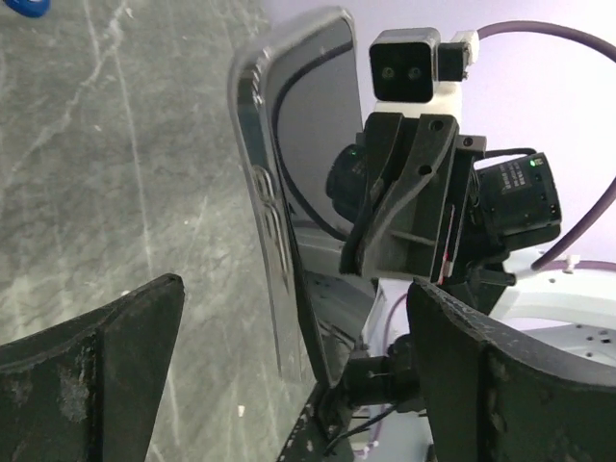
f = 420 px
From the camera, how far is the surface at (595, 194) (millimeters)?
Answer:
The surface at (595, 194) sits about 652mm away.
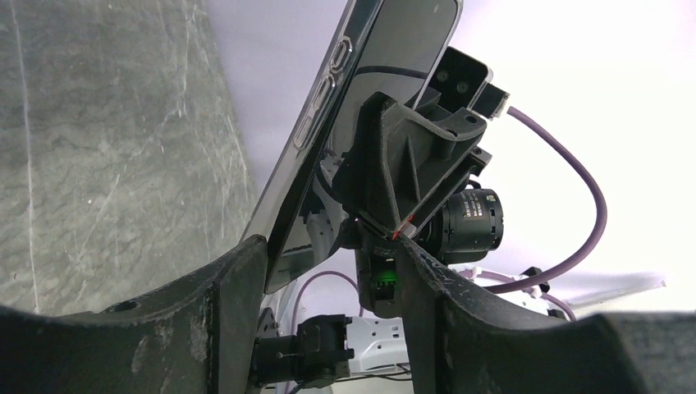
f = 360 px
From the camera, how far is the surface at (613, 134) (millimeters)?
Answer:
The surface at (613, 134) sits about 705mm away.
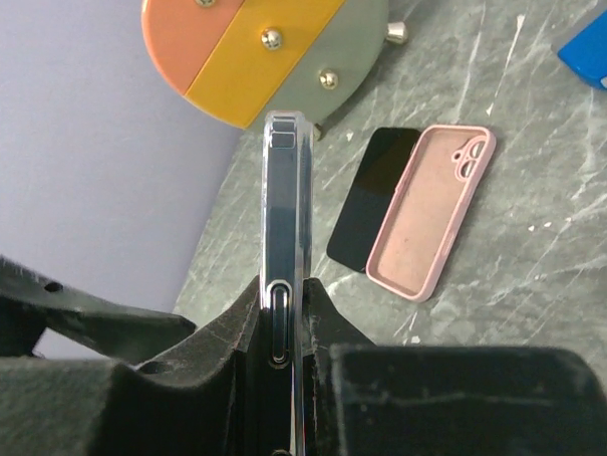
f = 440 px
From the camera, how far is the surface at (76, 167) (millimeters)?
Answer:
The surface at (76, 167) sits about 678mm away.
